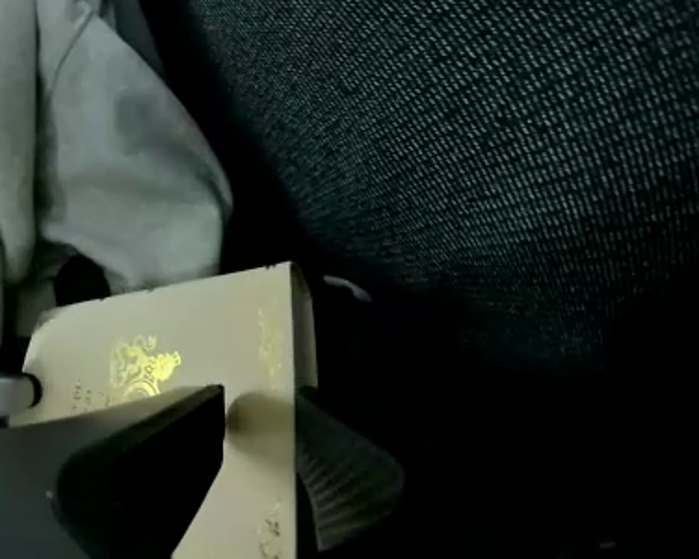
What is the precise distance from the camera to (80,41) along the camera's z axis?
8.4cm

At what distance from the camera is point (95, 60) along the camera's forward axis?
95mm

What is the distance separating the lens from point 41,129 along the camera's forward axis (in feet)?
0.328

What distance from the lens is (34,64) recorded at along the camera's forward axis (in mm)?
74

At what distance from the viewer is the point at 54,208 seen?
134 millimetres
